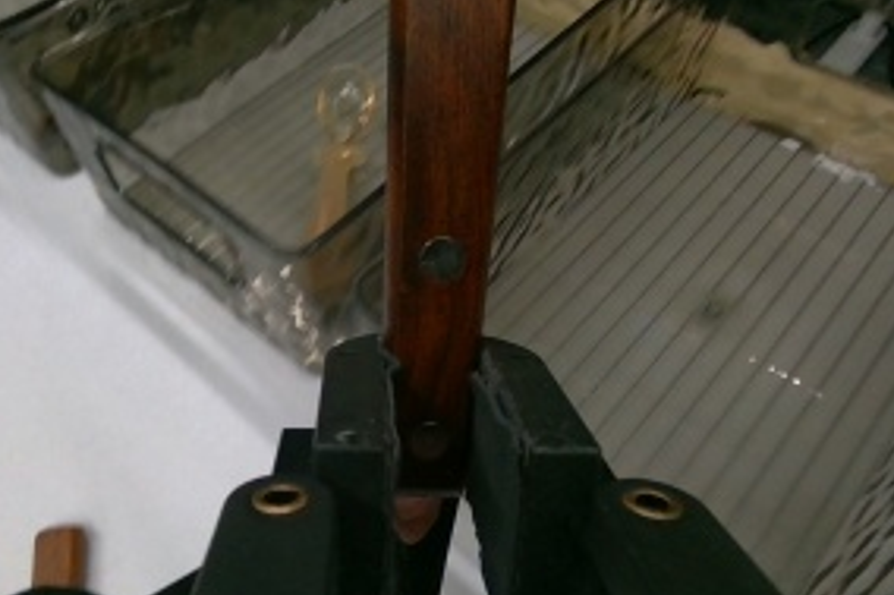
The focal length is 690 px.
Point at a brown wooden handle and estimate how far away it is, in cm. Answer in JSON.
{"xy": [454, 1], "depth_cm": 7.1}
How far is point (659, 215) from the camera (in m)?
0.30
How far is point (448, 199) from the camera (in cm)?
8.0
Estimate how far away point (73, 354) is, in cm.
28.5
